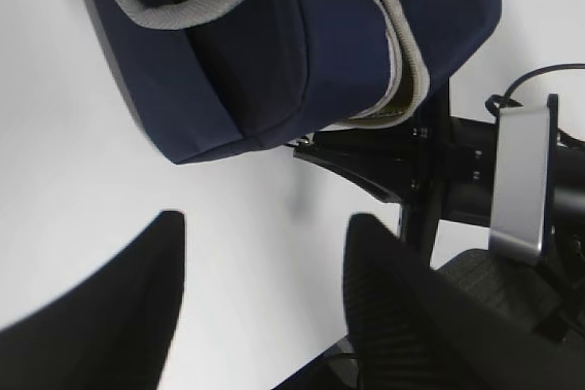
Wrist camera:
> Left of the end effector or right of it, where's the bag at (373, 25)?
Easy: right.
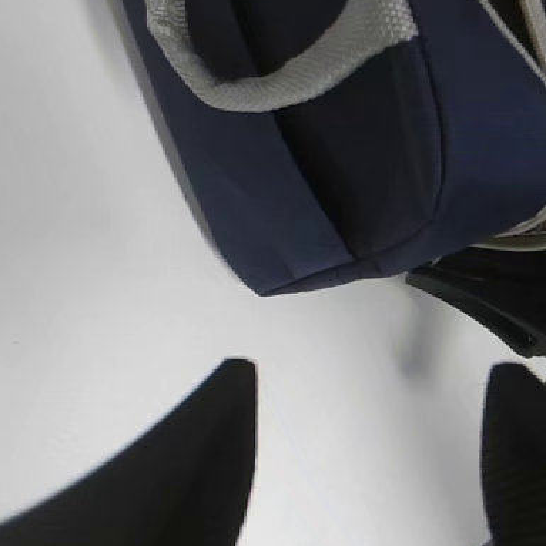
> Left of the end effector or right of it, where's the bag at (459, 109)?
Easy: right.
